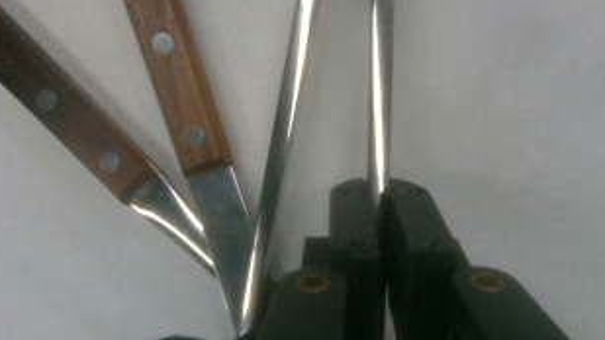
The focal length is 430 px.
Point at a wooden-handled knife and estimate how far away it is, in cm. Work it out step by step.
Location: (222, 225)
Edge pixels: (172, 138), (220, 122)
Size in pixels = sqrt((220 - 172)^2 + (138 - 122)^2) = 51 px
True size ≈ 1.4 cm
Depth = focal length * true size / size in pixels = 430 * 1.4 / 51 = 11.8 cm
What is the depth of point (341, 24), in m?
0.123
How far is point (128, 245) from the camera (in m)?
0.126
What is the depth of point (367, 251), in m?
0.075
